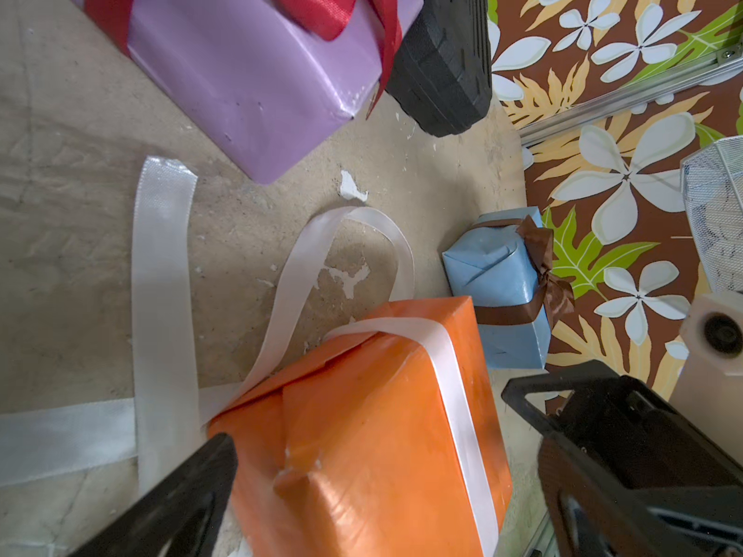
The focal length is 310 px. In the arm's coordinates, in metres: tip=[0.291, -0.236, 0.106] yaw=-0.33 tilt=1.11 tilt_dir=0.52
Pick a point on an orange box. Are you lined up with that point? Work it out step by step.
Orange box: pixel (349, 480)
Where the gripper would land if it went straight down: (358, 445)
Offset right in the image ≈ -0.003 m
Offset up in the image ≈ -0.009 m
Image right, in the arm's axes = (cos(yaw), sin(yaw)) = (cos(-0.33), sin(-0.33)) = (0.946, -0.324)
Image up, in the arm's axes = (-sin(yaw), cos(yaw)) = (0.324, 0.946)
Move = offset right × image right + offset up × image up = -0.003 × (0.946, -0.324) + (-0.009) × (0.324, 0.946) = (-0.006, -0.008) m
New position = tip + move = (0.291, -0.236) + (-0.006, -0.008) = (0.285, -0.244) m
Length of the move = √((-0.006)² + (-0.008)²) = 0.010 m
Lined up (within 0.02 m)? 0.010 < 0.02, so yes
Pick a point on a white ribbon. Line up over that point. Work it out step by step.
White ribbon: pixel (80, 434)
Where the gripper would land if it went straight down: (358, 445)
Offset right in the image ≈ -0.055 m
Offset up in the image ≈ 0.003 m
Image right, in the arm's axes = (cos(yaw), sin(yaw)) = (cos(-0.33), sin(-0.33)) = (0.946, -0.324)
Image up, in the arm's axes = (-sin(yaw), cos(yaw)) = (0.324, 0.946)
Move = offset right × image right + offset up × image up = -0.055 × (0.946, -0.324) + 0.003 × (0.324, 0.946) = (-0.051, 0.021) m
New position = tip + move = (0.291, -0.236) + (-0.051, 0.021) = (0.240, -0.215) m
Length of the move = √((-0.051)² + 0.021²) = 0.055 m
Lined up to begin with (within 0.02 m)? 0.055 ≥ 0.02, so no
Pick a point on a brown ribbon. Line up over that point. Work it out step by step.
Brown ribbon: pixel (554, 296)
Where the gripper would land if it went straight down: (358, 445)
Offset right in the image ≈ 0.314 m
Offset up in the image ≈ 0.097 m
Image right, in the arm's axes = (cos(yaw), sin(yaw)) = (cos(-0.33), sin(-0.33)) = (0.946, -0.324)
Image up, in the arm's axes = (-sin(yaw), cos(yaw)) = (0.324, 0.946)
Move = offset right × image right + offset up × image up = 0.314 × (0.946, -0.324) + 0.097 × (0.324, 0.946) = (0.328, -0.010) m
New position = tip + move = (0.291, -0.236) + (0.328, -0.010) = (0.619, -0.246) m
Length of the move = √(0.328² + (-0.010)²) = 0.328 m
Lined up to begin with (within 0.02 m)? 0.328 ≥ 0.02, so no
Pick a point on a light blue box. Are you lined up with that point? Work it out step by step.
Light blue box: pixel (489, 268)
Where the gripper would land if it went straight down: (358, 445)
Offset right in the image ≈ 0.206 m
Offset up in the image ≈ 0.111 m
Image right, in the arm's axes = (cos(yaw), sin(yaw)) = (cos(-0.33), sin(-0.33)) = (0.946, -0.324)
Image up, in the arm's axes = (-sin(yaw), cos(yaw)) = (0.324, 0.946)
Move = offset right × image right + offset up × image up = 0.206 × (0.946, -0.324) + 0.111 × (0.324, 0.946) = (0.231, 0.038) m
New position = tip + move = (0.291, -0.236) + (0.231, 0.038) = (0.522, -0.198) m
Length of the move = √(0.231² + 0.038²) = 0.234 m
Lined up (within 0.02 m)? 0.234 ≥ 0.02, so no
